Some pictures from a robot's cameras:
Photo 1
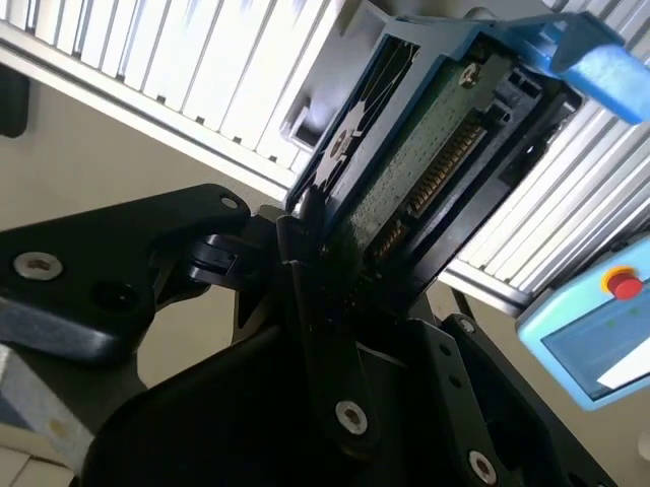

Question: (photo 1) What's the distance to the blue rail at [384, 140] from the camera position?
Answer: Approx. 12.0 centimeters.

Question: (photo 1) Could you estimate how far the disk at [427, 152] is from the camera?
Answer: Approx. 10.2 centimeters.

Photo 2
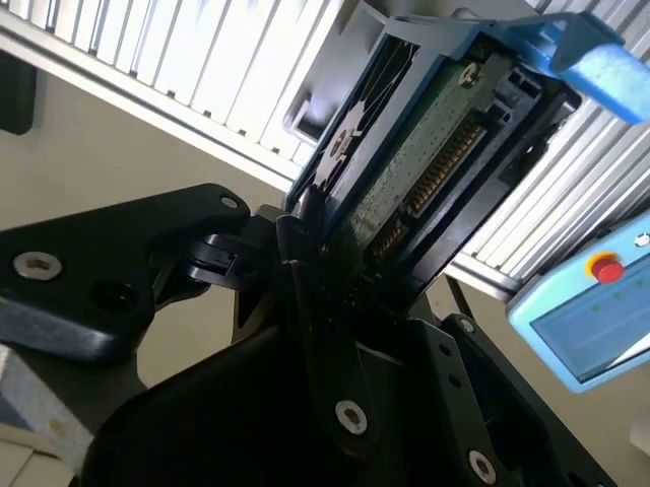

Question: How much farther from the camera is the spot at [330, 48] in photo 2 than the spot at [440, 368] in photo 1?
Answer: 29.3 centimeters.

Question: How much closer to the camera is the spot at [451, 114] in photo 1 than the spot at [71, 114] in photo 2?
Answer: 114.3 centimeters.

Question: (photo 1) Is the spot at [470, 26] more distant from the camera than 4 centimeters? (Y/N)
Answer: Y.

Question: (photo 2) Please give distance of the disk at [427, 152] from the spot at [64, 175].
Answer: Approx. 155.4 centimeters.

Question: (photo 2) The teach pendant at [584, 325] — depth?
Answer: Approx. 51.4 centimeters.

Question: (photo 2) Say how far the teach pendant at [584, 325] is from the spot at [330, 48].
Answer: Approx. 46.0 centimeters.

